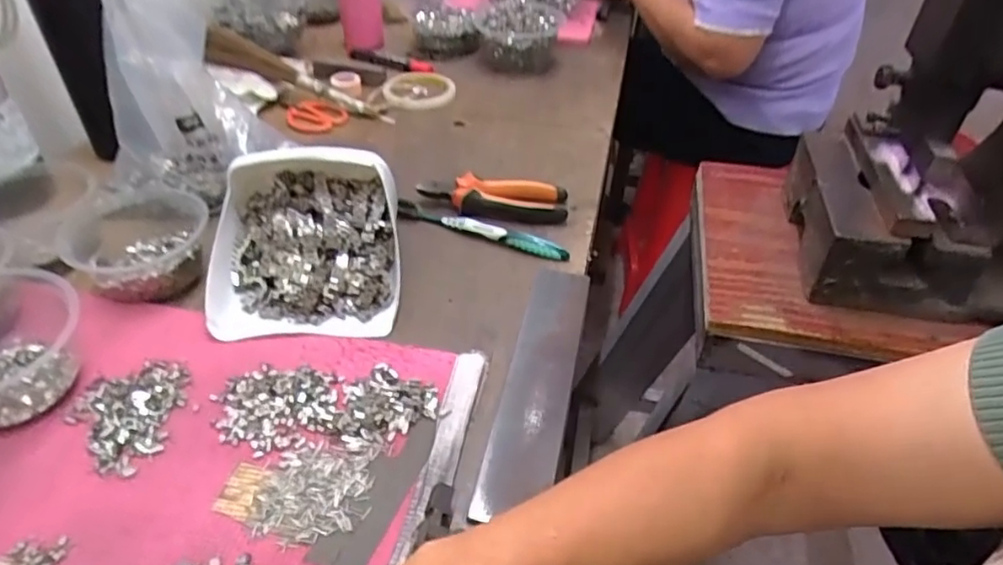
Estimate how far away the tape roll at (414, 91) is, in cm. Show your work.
Edge pixels: (381, 91), (456, 91)
Real size across the view: about 10.4 cm
Size in pixels = 456 - 381 = 75 px
Focal length: about 630 px
Distance = focal length * real size / size in pixels = 630 * 10.4 / 75 = 87.4 cm
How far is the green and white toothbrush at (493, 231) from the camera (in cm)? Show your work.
Edge pixels: (398, 204), (570, 256)
Real size across the view: about 17.4 cm
Size in pixels = sqrt((570 - 398)^2 + (256 - 204)^2) = 180 px
Distance = focal length * real size / size in pixels = 630 * 17.4 / 180 = 60.9 cm
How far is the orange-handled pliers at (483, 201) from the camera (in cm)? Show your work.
Edge pixels: (416, 186), (567, 207)
Real size across the view: about 15.5 cm
Size in pixels = sqrt((567 - 416)^2 + (207 - 186)^2) = 152 px
Distance = focal length * real size / size in pixels = 630 * 15.5 / 152 = 64.2 cm
